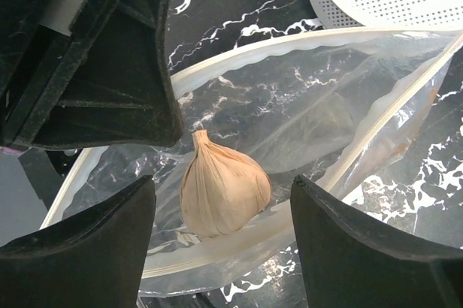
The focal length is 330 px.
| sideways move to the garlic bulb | 0.2 centimetres to the right |
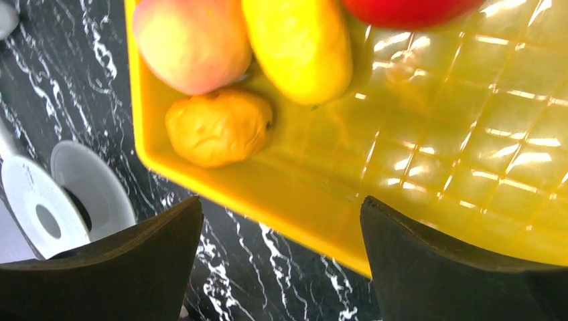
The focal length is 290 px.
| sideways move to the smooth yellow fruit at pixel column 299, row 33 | 1.1 centimetres to the right |
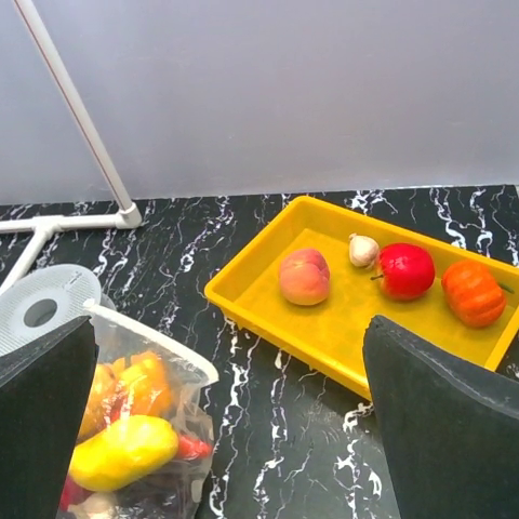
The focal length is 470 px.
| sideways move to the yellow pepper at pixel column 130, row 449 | 10.0 centimetres to the left |
